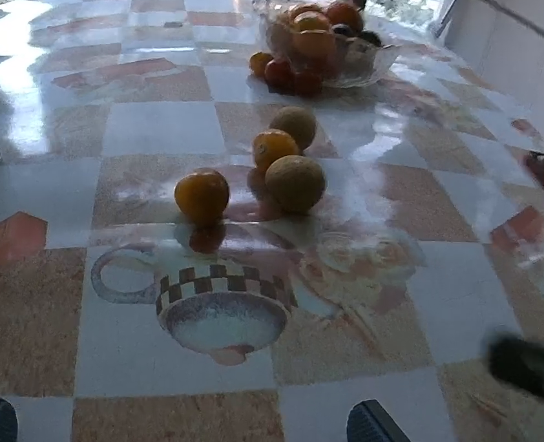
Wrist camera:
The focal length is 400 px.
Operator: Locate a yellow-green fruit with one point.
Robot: <294, 183>
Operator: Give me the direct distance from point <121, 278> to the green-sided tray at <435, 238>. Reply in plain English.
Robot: I don't see any green-sided tray in this image.
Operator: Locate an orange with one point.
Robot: <203, 194>
